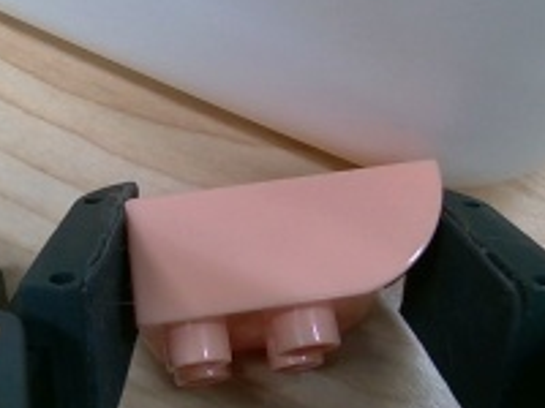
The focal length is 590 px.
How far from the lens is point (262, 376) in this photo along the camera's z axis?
0.11 m

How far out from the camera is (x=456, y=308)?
0.08 meters

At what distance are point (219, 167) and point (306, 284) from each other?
0.05m

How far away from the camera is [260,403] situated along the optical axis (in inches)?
4.16

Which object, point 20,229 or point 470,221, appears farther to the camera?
point 20,229

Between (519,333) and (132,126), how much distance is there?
0.09 m

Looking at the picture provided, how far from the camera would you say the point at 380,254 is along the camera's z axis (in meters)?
0.08

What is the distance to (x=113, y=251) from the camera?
0.08 m

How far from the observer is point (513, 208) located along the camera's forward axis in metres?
0.13

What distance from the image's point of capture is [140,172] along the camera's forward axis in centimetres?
12.4

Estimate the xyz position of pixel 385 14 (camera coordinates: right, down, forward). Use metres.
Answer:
(0.015, -0.025, 0.080)

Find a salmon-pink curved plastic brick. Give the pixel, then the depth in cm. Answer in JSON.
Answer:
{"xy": [279, 251], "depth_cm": 8.2}

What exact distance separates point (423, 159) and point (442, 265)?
1.6 cm

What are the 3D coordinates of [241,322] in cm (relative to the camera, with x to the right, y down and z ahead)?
(-0.4, 1.6, 8.1)

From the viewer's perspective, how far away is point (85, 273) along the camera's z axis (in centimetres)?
6.9

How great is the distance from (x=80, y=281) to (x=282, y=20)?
0.161 feet

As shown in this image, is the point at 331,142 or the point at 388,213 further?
the point at 331,142
